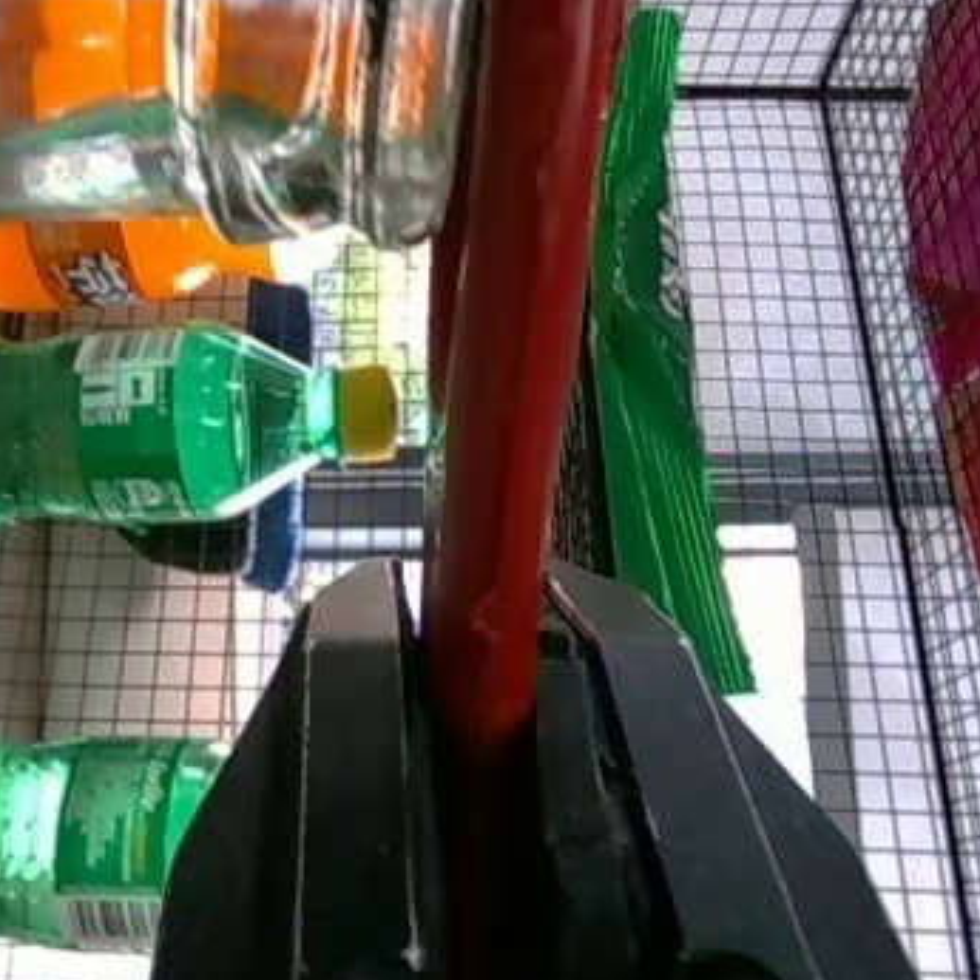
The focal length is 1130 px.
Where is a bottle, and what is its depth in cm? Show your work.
Position in the image: (137, 424)
Edge pixels: (126, 331), (136, 524)
Size in the image = sqrt((136 - 126)^2 + (524 - 331)^2) = 193 px
Real size: about 5.2 cm
Distance from the camera = focal length * real size / size in the image = 1130 * 5.2 / 193 = 30.4 cm
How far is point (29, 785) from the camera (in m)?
0.30
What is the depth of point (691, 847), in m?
0.06
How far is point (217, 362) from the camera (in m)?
0.30
